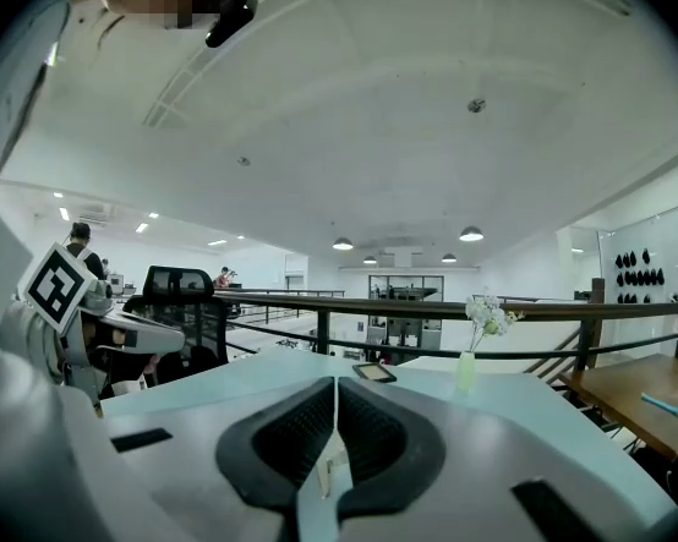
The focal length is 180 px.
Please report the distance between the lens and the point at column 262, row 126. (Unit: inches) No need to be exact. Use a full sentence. Relative to the camera, the point at column 262, row 126 sits at a depth of 79 inches.
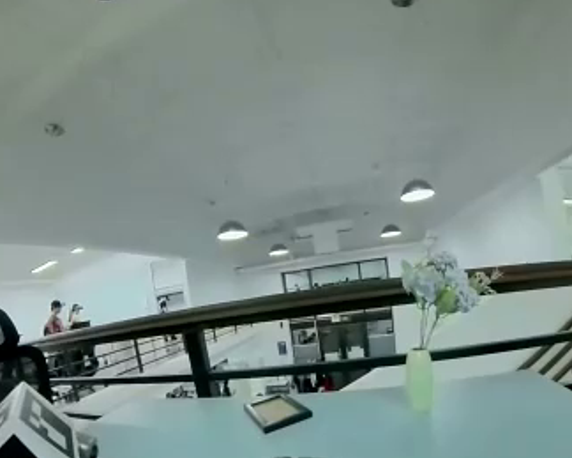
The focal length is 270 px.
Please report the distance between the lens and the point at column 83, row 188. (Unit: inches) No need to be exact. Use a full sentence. Relative to the camera, the point at column 83, row 188 sits at a depth of 105 inches.
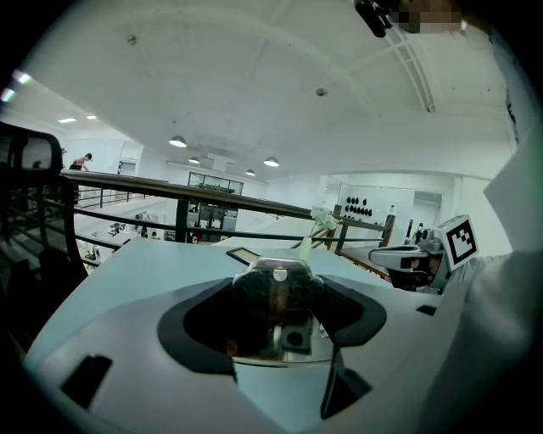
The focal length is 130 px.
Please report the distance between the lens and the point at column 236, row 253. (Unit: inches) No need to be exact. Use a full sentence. Relative to the camera, the point at column 236, row 253 sits at a depth of 22 inches.
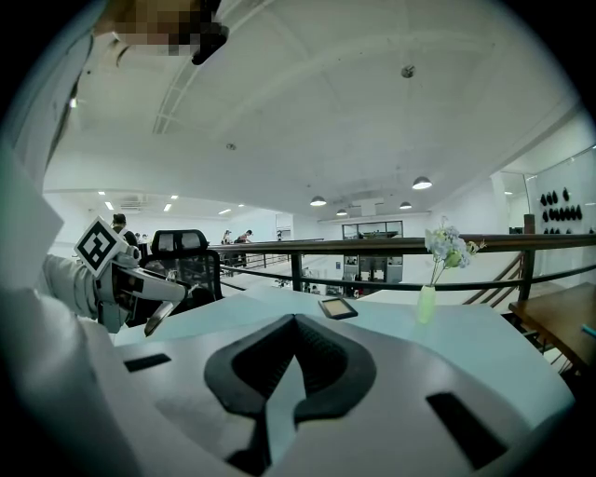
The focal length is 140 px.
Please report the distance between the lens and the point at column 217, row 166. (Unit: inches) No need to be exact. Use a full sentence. Relative to the camera, the point at column 217, row 166 sits at a depth of 94 inches.
